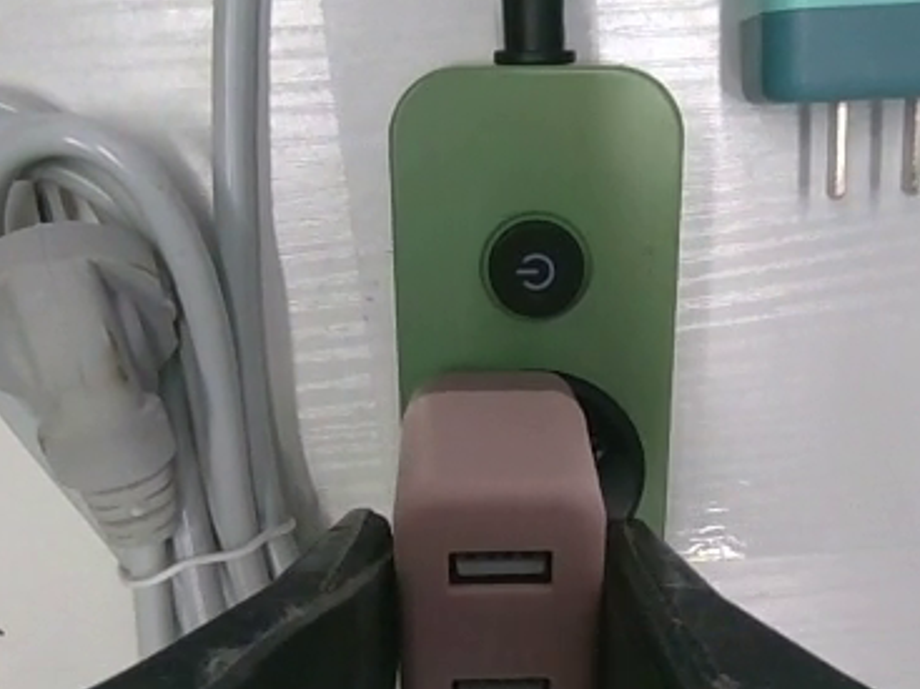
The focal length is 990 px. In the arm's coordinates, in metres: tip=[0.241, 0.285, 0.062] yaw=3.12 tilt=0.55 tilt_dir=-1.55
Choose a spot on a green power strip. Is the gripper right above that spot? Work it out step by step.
Green power strip: at (532, 174)
Where the gripper would land: (496, 526)
Gap right in the image ~ 0.005 m
Gap up in the image ~ 0.051 m
Image right, in the arm's axes = (cos(yaw), sin(yaw)) = (cos(3.12), sin(3.12)) = (-1.000, 0.022)
Image up, in the arm's axes = (-sin(yaw), cos(yaw)) = (-0.022, -1.000)
Move = gap right * image right + gap up * image up = 0.005 * (-1.000, 0.022) + 0.051 * (-0.022, -1.000) = (-0.006, -0.051) m
Target = tip + move = (0.241, 0.285) + (-0.006, -0.051) = (0.235, 0.234) m
Length of the move = sqrt((-0.006)**2 + (-0.051)**2) = 0.051 m
Lined up (within 0.02 m)? 0.051 >= 0.02, so no
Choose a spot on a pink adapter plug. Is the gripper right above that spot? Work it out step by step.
Pink adapter plug: at (500, 497)
Where the gripper would land: (496, 526)
Gap right in the image ~ 0.002 m
Gap up in the image ~ 0.018 m
Image right, in the arm's axes = (cos(yaw), sin(yaw)) = (cos(3.12), sin(3.12)) = (-1.000, 0.022)
Image up, in the arm's axes = (-sin(yaw), cos(yaw)) = (-0.022, -1.000)
Move = gap right * image right + gap up * image up = 0.002 * (-1.000, 0.022) + 0.018 * (-0.022, -1.000) = (-0.002, -0.018) m
Target = tip + move = (0.241, 0.285) + (-0.002, -0.018) = (0.239, 0.267) m
Length of the move = sqrt((-0.002)**2 + (-0.018)**2) = 0.018 m
Lined up (within 0.02 m)? 0.018 < 0.02, so yes
